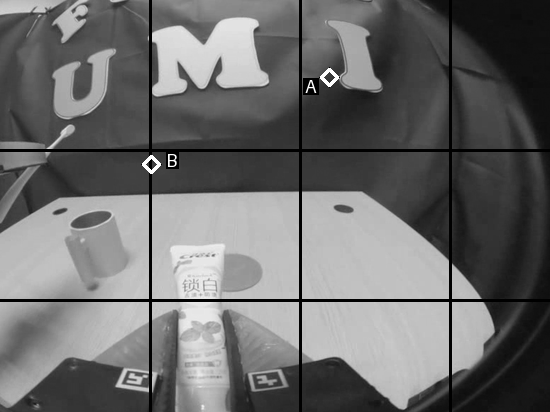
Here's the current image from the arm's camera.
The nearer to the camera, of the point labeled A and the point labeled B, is the point labeled A.
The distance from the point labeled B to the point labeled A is 59.9 centimetres.
